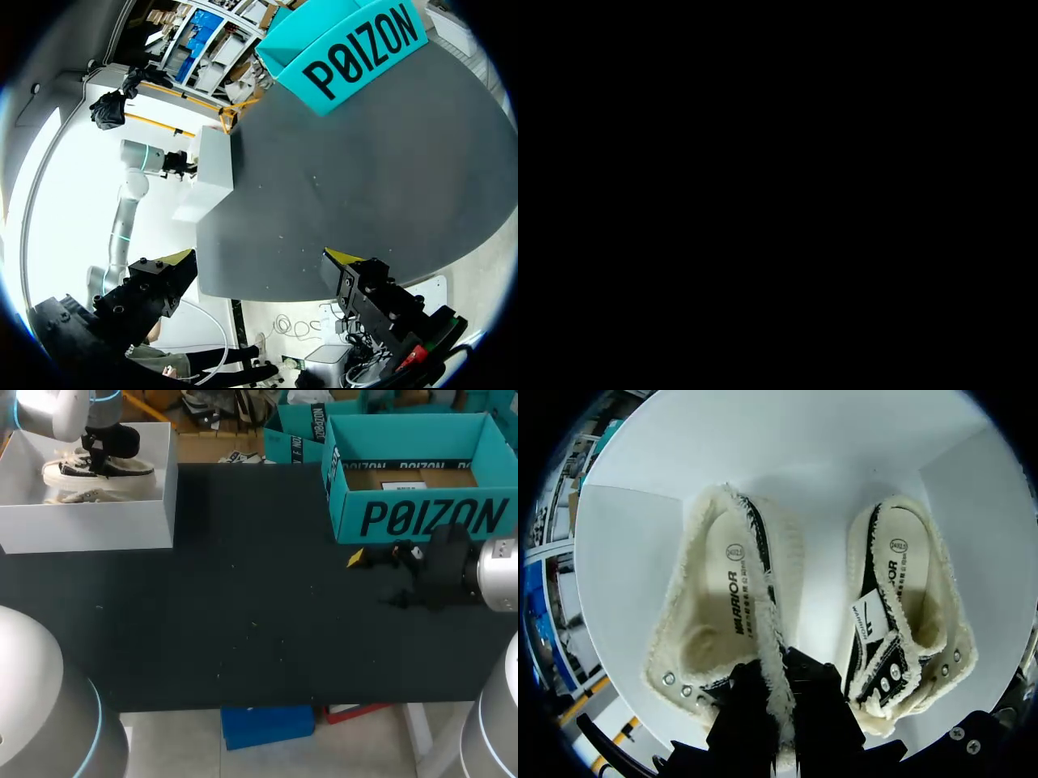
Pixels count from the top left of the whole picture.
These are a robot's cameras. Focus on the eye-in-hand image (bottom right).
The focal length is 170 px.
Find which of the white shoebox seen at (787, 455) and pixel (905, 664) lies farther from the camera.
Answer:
The white shoebox seen at (787, 455)
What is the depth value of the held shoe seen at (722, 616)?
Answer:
11.7 cm
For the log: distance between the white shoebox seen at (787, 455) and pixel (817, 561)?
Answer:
10.7 cm
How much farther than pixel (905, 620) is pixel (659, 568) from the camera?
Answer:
5.5 cm
